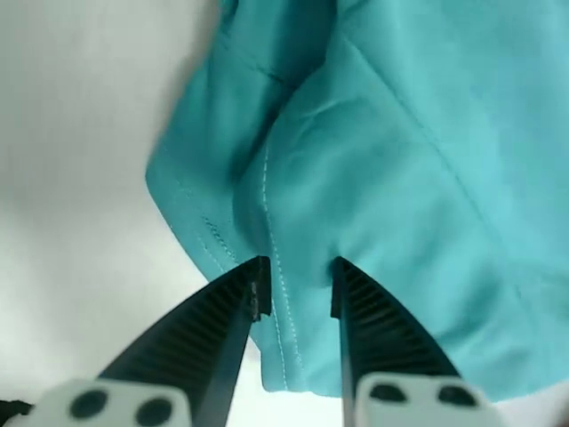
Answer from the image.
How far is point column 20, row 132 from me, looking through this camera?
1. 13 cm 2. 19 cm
1

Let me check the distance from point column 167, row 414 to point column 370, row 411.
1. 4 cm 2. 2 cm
1

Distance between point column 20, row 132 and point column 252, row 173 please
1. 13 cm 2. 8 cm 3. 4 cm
2

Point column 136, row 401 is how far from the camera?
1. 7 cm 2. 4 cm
1

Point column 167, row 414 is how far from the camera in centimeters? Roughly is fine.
7 cm

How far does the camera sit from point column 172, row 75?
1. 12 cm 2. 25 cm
1

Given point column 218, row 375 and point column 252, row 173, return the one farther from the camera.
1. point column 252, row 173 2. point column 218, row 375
1

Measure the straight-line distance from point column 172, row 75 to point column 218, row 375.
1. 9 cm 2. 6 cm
1

